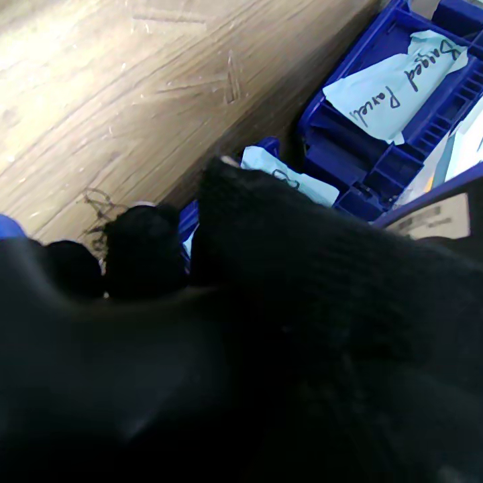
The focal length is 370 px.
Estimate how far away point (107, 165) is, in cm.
23.1
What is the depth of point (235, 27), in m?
0.241
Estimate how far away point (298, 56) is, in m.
0.327
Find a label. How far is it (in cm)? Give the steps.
Position in the image: (394, 83)
Edge pixels: (356, 124), (431, 30)
Span in pixels = sqrt((431 - 356)**2 + (124 - 30)**2) = 120 px
True span ~ 13.0 cm
Distance = focal length * true span / span in pixels = 370 * 13.0 / 120 = 40.1 cm
